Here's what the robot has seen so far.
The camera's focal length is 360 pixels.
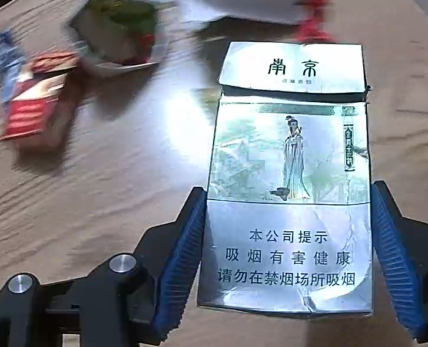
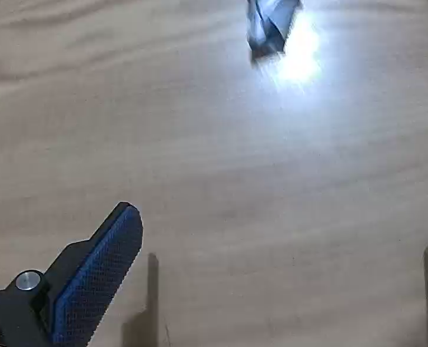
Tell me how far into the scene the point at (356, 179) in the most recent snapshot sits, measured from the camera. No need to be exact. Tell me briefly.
The point at (356, 179) in the most recent snapshot sits about 13 centimeters away.
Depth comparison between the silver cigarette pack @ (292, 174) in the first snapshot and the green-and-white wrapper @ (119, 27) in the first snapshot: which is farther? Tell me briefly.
The farther one is the green-and-white wrapper.
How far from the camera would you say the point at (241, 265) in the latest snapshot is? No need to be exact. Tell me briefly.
About 13 centimeters.
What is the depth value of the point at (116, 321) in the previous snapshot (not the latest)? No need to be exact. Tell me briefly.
Approximately 7 centimeters.
